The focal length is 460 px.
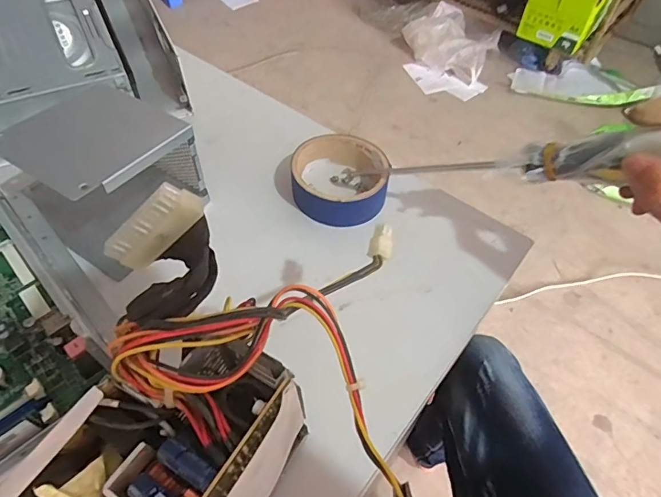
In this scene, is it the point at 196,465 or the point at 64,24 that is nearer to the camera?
the point at 196,465

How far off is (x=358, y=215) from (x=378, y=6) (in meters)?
2.19

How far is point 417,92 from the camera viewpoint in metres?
1.86

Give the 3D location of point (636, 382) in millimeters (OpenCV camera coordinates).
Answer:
(762, 332, 1140)

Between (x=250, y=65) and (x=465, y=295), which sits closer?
(x=465, y=295)

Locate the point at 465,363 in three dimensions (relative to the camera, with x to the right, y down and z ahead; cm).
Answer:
(16.7, 14.2, 56.8)

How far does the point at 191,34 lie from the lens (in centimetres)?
222.3

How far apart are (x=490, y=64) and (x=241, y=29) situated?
3.944 feet

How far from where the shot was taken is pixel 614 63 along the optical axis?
91.42 inches

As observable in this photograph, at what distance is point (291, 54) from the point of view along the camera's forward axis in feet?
6.39

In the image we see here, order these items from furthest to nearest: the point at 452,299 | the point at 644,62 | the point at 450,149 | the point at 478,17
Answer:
the point at 644,62
the point at 478,17
the point at 450,149
the point at 452,299

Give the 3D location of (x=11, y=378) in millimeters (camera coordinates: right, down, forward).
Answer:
(-220, 90, 316)

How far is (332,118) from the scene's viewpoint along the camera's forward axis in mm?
1754

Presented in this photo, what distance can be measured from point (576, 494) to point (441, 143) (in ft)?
4.62

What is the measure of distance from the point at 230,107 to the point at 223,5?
85.38 inches

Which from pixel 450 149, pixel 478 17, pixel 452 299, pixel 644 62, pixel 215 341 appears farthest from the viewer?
pixel 644 62

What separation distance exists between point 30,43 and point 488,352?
62.7 centimetres

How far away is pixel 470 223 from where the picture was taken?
1.349 ft

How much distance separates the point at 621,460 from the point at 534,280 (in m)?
0.49

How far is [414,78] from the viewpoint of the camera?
2.00 metres

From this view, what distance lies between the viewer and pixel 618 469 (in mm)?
1012

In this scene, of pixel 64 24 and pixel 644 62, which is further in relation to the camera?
pixel 644 62

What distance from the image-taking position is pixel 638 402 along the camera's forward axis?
1.11m
